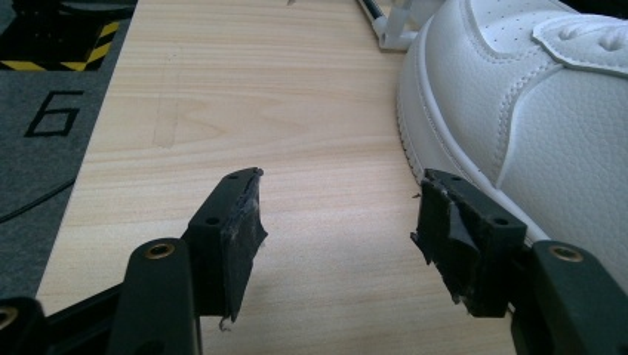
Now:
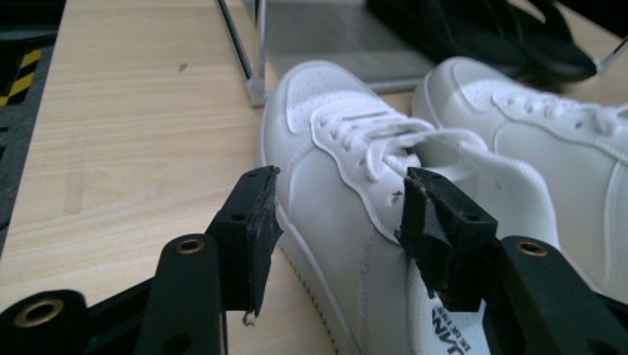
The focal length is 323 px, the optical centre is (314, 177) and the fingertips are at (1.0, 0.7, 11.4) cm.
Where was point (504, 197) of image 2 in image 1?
out of view
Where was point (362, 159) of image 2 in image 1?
out of view
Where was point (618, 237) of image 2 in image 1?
out of view
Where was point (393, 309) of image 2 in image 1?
out of view
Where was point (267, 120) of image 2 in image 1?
[431, 51]
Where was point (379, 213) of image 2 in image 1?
out of view
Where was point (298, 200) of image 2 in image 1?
[527, 149]
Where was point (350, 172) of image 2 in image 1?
out of view
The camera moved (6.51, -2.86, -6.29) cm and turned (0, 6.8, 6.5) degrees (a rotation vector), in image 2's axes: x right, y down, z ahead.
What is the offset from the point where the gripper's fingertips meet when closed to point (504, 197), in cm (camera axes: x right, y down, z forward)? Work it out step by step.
Match in image 1: out of view, so can't triangulate
Depth: about 13.8 cm
Right of the camera = (x - centre x) * depth / focal length = (504 - 314) * 13.8 / 323 = 8.1 cm
Down from the camera = (y - centre y) * depth / focal length = (197 - 177) * 13.8 / 323 = 0.9 cm
Offset = (right, down, depth) - fingertips = (8.1, 0.9, 13.8) - (1.0, 0.7, 11.4) = (7.1, 0.2, 2.4) cm
Between the fingers? no
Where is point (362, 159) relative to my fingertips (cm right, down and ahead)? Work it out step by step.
Match in image 1: out of view, so can't triangulate
Depth: about 15.2 cm
Right of the camera = (x - centre x) * depth / focal length = (362 - 314) * 15.2 / 323 = 2.3 cm
Down from the camera = (y - centre y) * depth / focal length = (159 - 177) * 15.2 / 323 = -0.8 cm
Offset = (right, down, depth) - fingertips = (2.3, -0.8, 15.2) - (1.0, 0.7, 11.4) = (1.3, -1.5, 3.8) cm
Between the fingers? no
